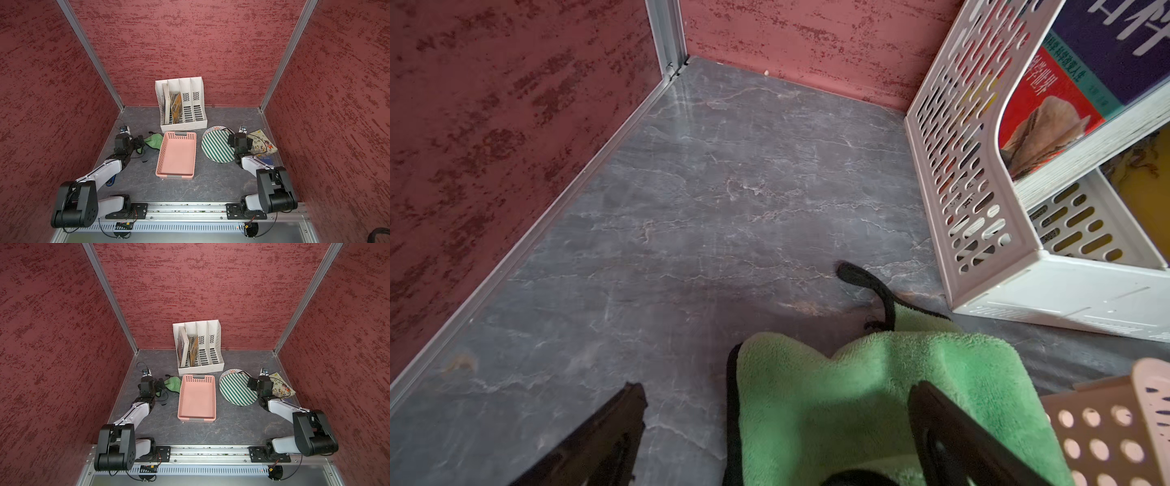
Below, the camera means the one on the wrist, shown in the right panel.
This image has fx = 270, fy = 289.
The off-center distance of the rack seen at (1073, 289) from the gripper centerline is 20 cm right.
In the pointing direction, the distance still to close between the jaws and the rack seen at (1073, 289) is 9 cm.
